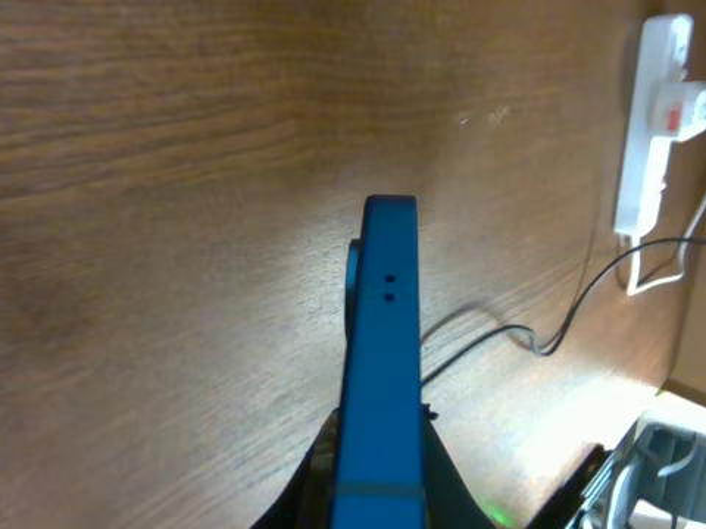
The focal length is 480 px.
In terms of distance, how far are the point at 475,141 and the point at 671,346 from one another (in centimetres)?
73.6

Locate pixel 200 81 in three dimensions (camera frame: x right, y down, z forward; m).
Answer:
(-0.056, -0.068, 0.182)

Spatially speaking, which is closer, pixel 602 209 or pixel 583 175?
pixel 583 175

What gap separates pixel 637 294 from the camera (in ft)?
1.946

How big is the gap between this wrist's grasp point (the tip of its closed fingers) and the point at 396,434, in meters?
0.020

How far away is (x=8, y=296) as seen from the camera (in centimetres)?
16.0

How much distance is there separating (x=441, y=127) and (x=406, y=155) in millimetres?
31

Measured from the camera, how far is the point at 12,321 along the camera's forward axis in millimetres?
163

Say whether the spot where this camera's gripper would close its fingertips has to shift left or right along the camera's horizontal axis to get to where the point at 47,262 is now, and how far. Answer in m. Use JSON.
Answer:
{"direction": "left", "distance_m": 0.107}

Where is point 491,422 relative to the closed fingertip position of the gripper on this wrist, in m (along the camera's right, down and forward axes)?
(0.115, 0.104, 0.313)

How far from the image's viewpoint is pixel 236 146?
0.197m

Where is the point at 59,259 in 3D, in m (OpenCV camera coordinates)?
(-0.098, -0.002, 0.167)

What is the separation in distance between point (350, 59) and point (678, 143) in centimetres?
52.9

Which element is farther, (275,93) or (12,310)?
(275,93)

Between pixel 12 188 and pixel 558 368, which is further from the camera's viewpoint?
pixel 558 368

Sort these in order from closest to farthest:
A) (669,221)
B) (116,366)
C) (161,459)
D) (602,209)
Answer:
(116,366) < (161,459) < (602,209) < (669,221)

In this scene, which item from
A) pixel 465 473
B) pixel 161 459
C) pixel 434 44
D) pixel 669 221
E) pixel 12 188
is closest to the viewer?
pixel 12 188

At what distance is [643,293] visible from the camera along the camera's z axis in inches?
23.94

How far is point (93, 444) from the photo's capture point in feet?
0.622

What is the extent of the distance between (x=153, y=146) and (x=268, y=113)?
0.159ft

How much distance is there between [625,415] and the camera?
707 millimetres

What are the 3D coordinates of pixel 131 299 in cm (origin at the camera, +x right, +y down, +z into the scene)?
(-8.3, 1.3, 18.6)

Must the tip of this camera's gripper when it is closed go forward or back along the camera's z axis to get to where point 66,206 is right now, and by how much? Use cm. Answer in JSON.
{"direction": "forward", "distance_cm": 7.0}

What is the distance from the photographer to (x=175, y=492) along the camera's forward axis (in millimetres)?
219

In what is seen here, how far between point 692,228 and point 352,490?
31.35 inches

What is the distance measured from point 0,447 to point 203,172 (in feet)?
0.386

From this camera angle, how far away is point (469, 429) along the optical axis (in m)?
0.384
